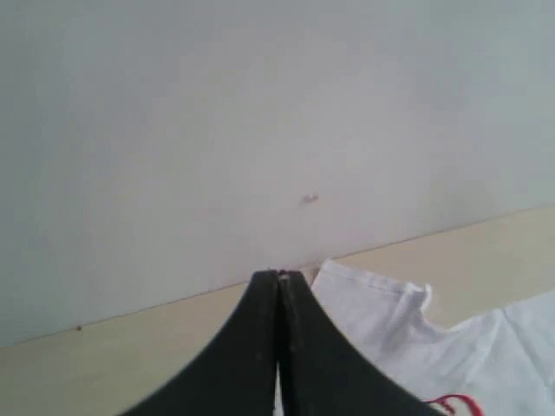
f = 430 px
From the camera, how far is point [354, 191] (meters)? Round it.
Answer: 0.62m
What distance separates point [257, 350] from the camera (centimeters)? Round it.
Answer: 8cm
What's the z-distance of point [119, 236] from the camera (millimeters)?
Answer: 589mm
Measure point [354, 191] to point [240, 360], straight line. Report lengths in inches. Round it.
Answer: 22in
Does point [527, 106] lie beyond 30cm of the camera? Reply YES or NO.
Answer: YES
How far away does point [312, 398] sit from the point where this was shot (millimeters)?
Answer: 62mm
